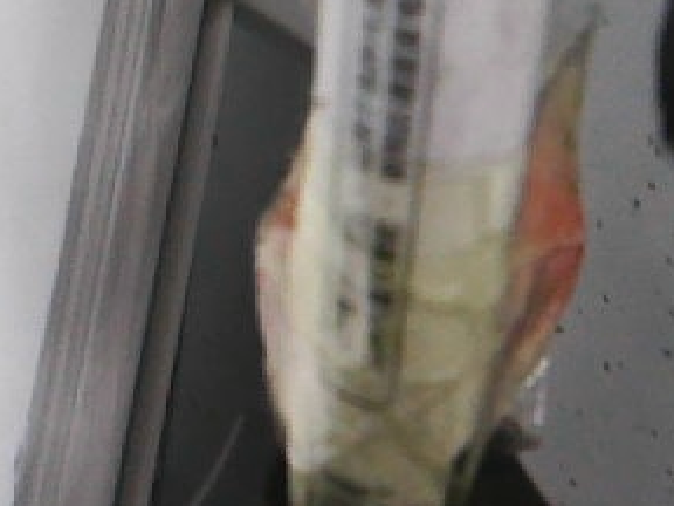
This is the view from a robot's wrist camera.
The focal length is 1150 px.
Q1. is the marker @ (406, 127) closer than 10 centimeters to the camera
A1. Yep.

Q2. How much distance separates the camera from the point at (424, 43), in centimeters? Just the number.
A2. 6.8

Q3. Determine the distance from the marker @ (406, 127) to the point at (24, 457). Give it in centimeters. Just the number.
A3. 18.6

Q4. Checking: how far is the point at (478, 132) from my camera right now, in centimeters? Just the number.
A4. 7.2

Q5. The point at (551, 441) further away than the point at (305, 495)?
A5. Yep.

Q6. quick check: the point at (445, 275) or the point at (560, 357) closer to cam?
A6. point at (445, 275)

